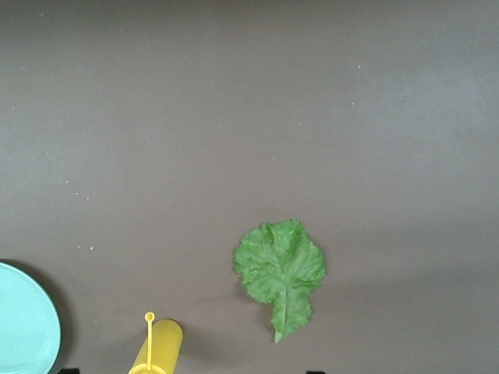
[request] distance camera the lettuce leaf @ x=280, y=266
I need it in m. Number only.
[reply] 0.517
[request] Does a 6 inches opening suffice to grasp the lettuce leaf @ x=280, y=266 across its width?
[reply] yes
